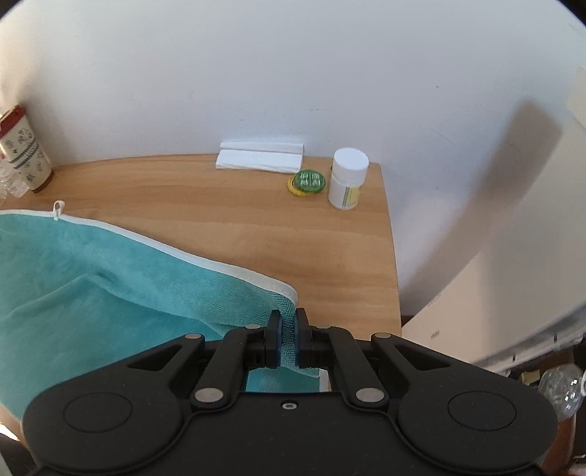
the camera and the spot at <366, 439> more than 9 centimetres apart?
nope
the camera and the spot at <331, 425> more than 10 centimetres apart?
nope
the camera and the spot at <304, 356> more than 7 centimetres apart?
yep
the camera and the spot at <179, 233> more than 19 centimetres apart?
yep
